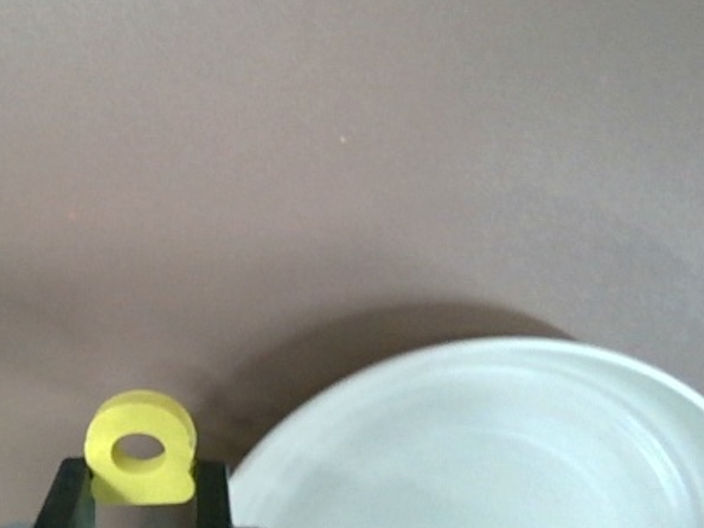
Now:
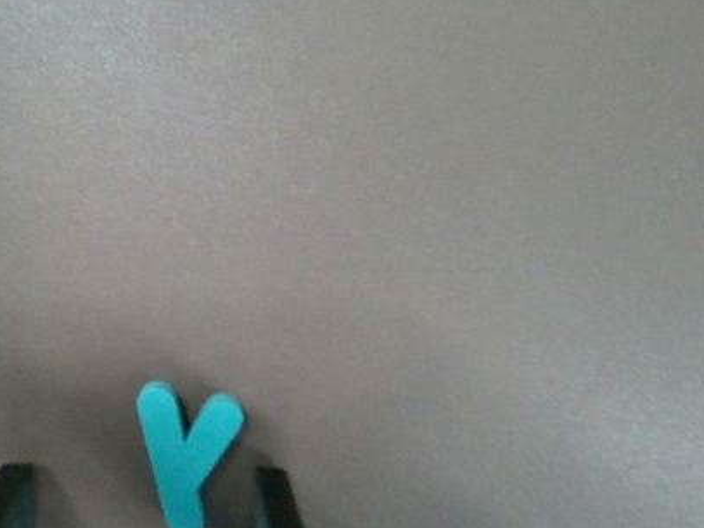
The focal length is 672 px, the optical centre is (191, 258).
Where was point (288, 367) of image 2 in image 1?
out of view
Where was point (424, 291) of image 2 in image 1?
out of view
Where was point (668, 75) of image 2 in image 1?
out of view
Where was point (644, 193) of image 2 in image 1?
out of view
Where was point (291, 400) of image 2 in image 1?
out of view
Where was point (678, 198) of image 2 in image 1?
out of view
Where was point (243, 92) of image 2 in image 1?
out of view
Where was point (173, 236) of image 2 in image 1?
out of view
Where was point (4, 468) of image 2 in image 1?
on the gripper
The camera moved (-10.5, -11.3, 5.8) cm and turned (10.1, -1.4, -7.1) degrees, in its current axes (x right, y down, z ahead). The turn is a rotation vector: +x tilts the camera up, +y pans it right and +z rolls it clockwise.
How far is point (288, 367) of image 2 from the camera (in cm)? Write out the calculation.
Match in image 1: out of view, so can't triangulate
Depth by eye ≈ 15.6 cm
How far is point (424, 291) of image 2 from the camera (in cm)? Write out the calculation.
Match in image 1: out of view, so can't triangulate
Depth by eye ≈ 15.3 cm
